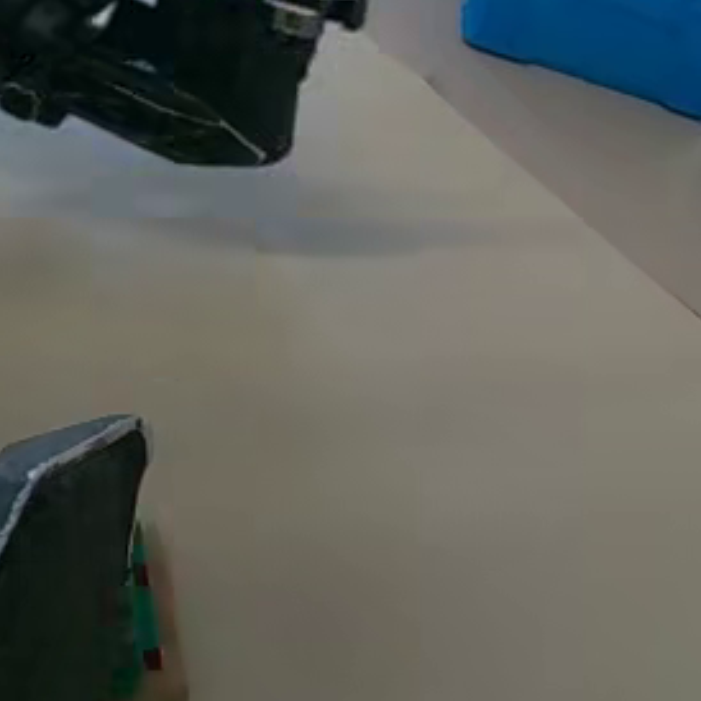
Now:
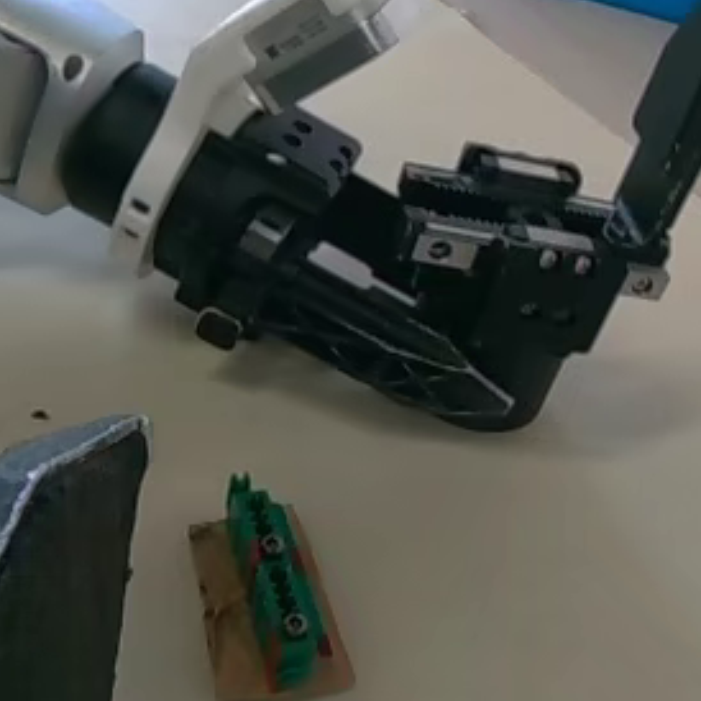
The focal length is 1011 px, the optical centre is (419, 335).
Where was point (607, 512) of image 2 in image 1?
[473, 548]
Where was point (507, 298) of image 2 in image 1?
moved
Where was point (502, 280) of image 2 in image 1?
moved
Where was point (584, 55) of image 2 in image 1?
[538, 120]
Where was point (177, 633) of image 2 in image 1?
hidden
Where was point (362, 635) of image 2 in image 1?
[196, 645]
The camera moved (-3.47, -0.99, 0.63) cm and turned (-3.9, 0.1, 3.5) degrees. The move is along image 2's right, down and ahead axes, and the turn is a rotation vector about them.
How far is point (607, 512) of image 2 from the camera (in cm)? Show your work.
In image 1: (473, 548)
Lens distortion: small
Corrected for the turn = (473, 548) rotated by (3.9, -0.1, -3.5) degrees = (481, 473)
Shift in x = 481 - 607 = -126 px
Pixels from centre = 481 - 419 = 62 px
Depth = (focal length * move right - pixels from centre * move ahead) / shift = (1011 * (-3.47) - 62 * 0.63) / (-126) = (-3508.17 - 39.06) / (-126) = -3547.23 / (-126) = 28.2 cm
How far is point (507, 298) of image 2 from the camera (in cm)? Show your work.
In image 1: it moved, so can't triangulate
Depth: about 27.2 cm
